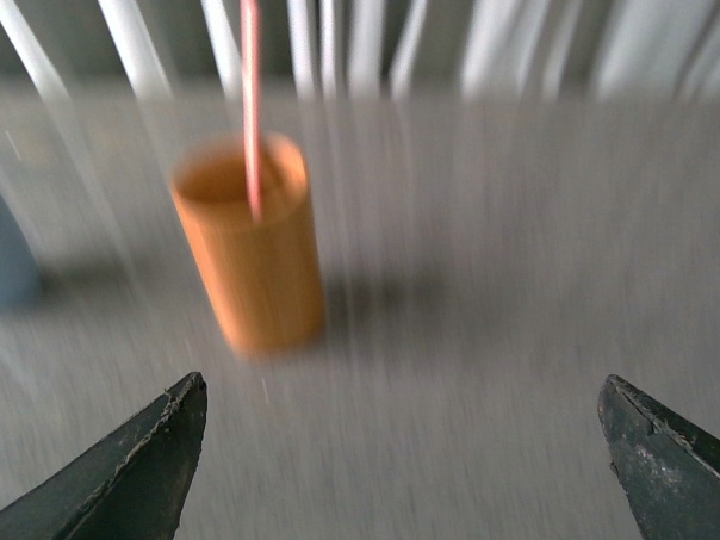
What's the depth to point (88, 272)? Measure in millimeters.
347 millimeters
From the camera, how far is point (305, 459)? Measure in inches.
10.5 inches
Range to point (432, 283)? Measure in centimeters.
33.8 centimeters
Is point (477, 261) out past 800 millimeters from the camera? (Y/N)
N
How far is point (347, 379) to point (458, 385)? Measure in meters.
0.069 meters
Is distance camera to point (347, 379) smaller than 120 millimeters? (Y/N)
N
